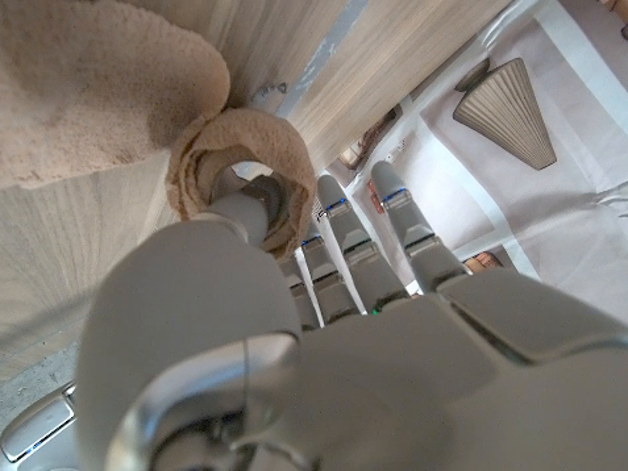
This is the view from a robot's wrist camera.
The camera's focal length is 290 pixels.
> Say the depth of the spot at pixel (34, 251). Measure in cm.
about 16.3 centimetres
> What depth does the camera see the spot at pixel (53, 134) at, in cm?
about 8.8 centimetres
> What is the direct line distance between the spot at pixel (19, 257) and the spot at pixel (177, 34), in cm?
about 15.2 centimetres
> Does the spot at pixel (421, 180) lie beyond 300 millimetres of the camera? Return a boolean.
true
